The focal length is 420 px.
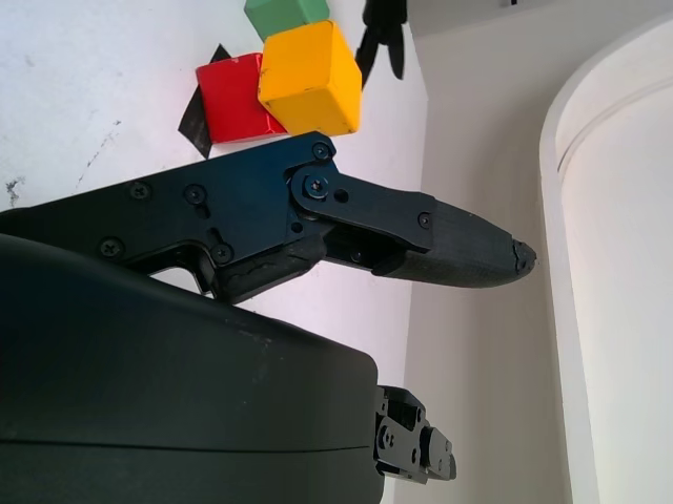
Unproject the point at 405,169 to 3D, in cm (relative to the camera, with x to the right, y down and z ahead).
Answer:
(12.1, -16.9, 83.6)

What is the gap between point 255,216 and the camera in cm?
8.4

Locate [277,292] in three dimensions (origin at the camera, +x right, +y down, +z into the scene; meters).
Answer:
(-0.059, 0.034, 0.356)

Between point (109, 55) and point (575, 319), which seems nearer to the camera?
point (109, 55)

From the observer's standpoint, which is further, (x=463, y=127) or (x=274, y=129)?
(x=463, y=127)

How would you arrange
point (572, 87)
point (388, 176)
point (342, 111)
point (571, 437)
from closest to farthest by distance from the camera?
point (342, 111) < point (571, 437) < point (388, 176) < point (572, 87)

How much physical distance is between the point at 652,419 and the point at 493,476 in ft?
0.872

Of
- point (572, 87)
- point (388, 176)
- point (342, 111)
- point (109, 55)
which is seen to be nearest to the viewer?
point (109, 55)

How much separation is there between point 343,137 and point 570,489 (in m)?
0.554

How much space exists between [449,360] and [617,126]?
0.721m

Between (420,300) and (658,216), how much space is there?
0.504 meters

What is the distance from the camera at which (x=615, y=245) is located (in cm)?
81.6

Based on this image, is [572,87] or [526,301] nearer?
[526,301]

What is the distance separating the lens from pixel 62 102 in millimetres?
187

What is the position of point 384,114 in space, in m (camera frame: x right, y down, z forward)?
(0.066, -0.236, 0.702)

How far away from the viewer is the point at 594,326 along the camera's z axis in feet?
2.463

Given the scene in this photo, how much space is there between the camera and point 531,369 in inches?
28.53

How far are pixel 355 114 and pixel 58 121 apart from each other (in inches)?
6.55

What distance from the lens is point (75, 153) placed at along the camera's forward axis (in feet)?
0.631

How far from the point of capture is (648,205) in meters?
0.840

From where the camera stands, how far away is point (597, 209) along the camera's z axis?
87.2 cm

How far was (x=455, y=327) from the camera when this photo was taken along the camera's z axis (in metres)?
0.801

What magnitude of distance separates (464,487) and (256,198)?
0.753 meters
